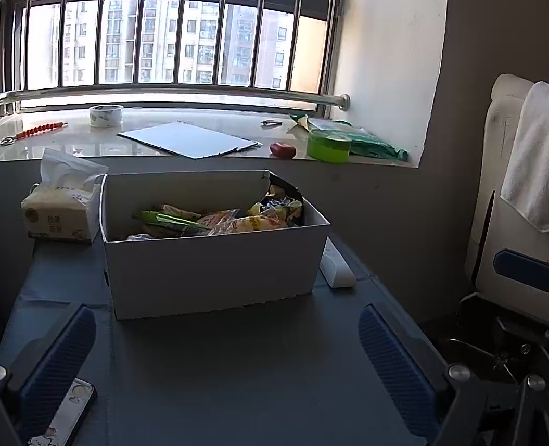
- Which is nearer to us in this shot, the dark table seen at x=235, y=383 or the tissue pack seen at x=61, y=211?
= dark table
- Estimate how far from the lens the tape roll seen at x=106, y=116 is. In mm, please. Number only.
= 722
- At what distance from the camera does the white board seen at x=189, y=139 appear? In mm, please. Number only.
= 677
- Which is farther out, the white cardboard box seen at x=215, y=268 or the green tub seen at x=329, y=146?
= green tub
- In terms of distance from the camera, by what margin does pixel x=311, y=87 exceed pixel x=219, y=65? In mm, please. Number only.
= 208
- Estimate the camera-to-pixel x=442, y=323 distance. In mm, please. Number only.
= 1275
